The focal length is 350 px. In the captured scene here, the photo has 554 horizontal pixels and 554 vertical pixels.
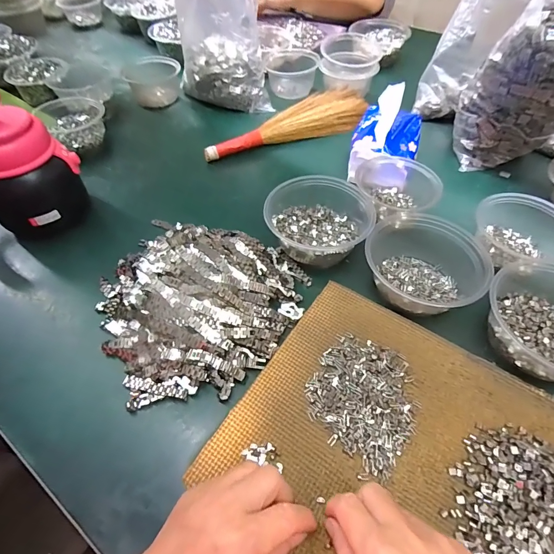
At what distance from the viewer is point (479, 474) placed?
30.1 cm

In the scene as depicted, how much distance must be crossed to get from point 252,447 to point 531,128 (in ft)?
1.921

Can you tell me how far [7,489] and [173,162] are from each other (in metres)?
0.972

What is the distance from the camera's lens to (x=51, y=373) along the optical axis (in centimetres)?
37.1

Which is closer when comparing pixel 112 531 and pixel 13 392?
pixel 112 531

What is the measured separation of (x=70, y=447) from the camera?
12.86 inches

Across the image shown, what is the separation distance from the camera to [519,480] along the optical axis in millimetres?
295

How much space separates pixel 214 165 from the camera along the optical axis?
60.0cm

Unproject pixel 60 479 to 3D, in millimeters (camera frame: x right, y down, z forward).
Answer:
(-193, 181, 312)

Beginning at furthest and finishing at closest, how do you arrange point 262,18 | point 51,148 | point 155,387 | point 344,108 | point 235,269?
point 262,18 → point 344,108 → point 51,148 → point 235,269 → point 155,387

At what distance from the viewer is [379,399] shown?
1.113ft

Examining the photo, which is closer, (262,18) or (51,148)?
(51,148)

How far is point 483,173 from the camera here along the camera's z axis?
23.12 inches

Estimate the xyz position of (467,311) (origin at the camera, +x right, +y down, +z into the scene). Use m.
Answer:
(0.218, 0.040, 0.400)

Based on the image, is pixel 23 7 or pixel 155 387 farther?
pixel 23 7

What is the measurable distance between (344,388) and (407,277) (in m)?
0.166

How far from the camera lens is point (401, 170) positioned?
525mm

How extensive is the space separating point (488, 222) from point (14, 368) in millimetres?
606

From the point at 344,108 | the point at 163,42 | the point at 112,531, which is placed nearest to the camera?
the point at 112,531

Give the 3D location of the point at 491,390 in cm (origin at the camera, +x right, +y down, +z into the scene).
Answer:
(21.6, 11.3, 35.1)

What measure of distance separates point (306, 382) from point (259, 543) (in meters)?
0.150

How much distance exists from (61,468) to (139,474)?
7.2cm

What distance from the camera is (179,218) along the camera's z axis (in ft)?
1.798
